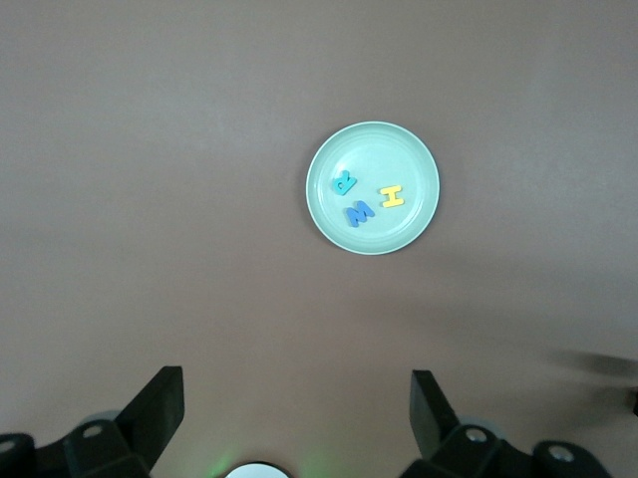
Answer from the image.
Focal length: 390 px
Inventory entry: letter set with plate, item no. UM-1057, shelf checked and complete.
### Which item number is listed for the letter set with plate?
UM-1057

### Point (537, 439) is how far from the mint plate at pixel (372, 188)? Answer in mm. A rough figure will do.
~522 millimetres

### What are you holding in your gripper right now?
Nothing, the gripper looks empty

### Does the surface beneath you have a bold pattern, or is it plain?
It's a plain greyish-brown surface with no bold pattern, just soft shadows and reflections.

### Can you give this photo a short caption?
Three toy letters on a mint plate

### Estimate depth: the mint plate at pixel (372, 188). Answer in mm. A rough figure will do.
~601 millimetres

